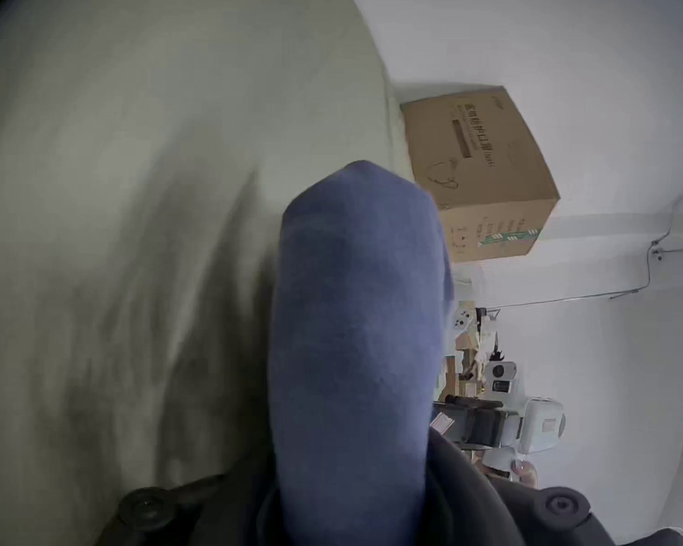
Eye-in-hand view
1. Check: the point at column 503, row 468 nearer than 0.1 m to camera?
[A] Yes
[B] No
B
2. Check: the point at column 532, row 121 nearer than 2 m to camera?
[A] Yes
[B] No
A
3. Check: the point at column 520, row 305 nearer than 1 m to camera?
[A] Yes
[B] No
B
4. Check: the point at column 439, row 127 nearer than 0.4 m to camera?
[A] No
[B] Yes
A
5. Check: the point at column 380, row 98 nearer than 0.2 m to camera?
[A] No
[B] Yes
A
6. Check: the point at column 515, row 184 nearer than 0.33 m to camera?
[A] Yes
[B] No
B
